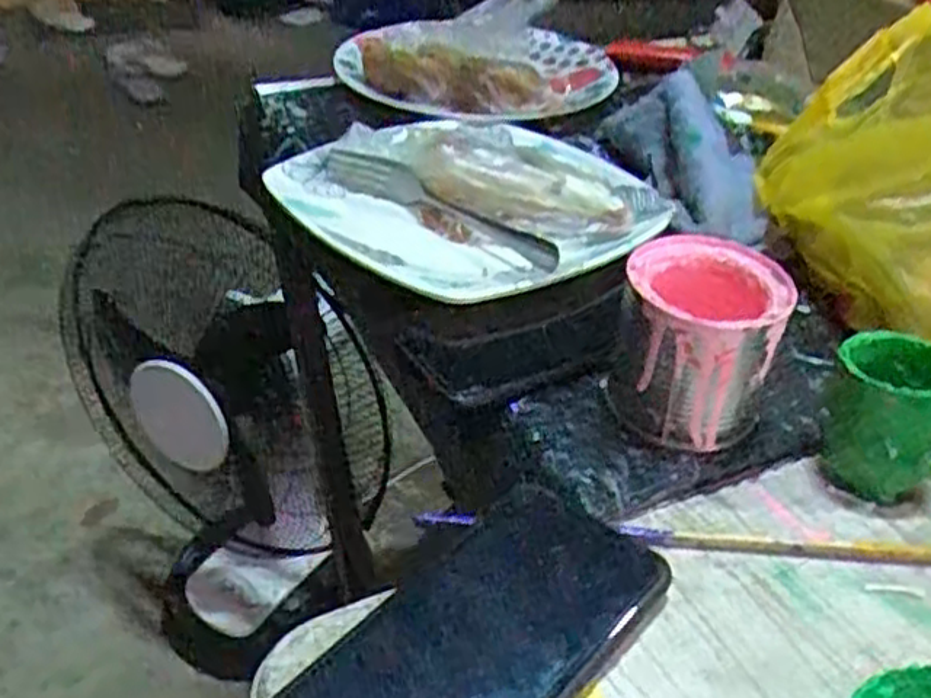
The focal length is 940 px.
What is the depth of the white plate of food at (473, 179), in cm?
55.3
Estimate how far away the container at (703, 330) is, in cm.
42.5
